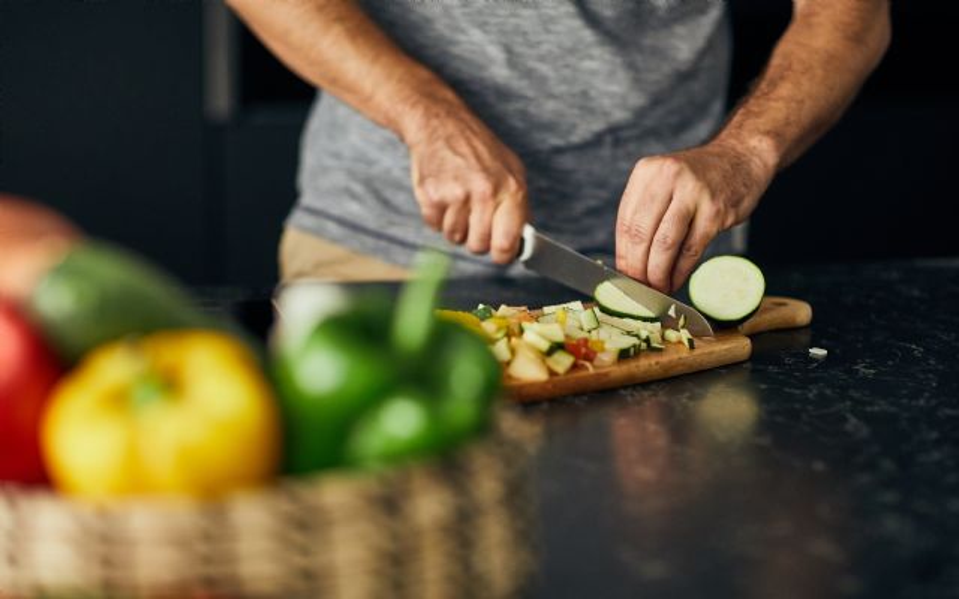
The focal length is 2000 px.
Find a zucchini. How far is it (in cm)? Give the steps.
Pixel: (110, 301)
Endpoints: (32, 298), (244, 337)
Size in the image = √((244 - 32)² + (337 - 298)²) = 216 px
Actual size ≈ 9.2 cm
Depth = focal length × actual size / size in the image = 2000 × 9.2 / 216 = 85.2 cm
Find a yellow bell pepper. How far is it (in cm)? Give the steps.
Pixel: (162, 418)
Endpoints: (42, 433), (276, 409)
Size in the image = √((276 - 42)² + (433 - 409)²) = 235 px
Actual size ≈ 9.4 cm
Depth = focal length × actual size / size in the image = 2000 × 9.4 / 235 = 80.0 cm
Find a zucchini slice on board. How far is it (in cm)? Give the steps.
Pixel: (727, 289)
Endpoints: (690, 289), (764, 288)
Size in the image = √((764 - 690)² + (289 - 288)²) = 74 px
Actual size ≈ 5.4 cm
Depth = focal length × actual size / size in the image = 2000 × 5.4 / 74 = 145.9 cm
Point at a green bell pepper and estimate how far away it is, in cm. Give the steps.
Pixel: (385, 382)
Endpoints: (286, 427), (481, 340)
Size in the image = √((481 - 286)² + (427 - 340)²) = 214 px
Actual size ≈ 8.8 cm
Depth = focal length × actual size / size in the image = 2000 × 8.8 / 214 = 82.2 cm
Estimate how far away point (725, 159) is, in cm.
157.5
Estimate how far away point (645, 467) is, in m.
1.09
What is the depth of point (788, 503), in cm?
103.5
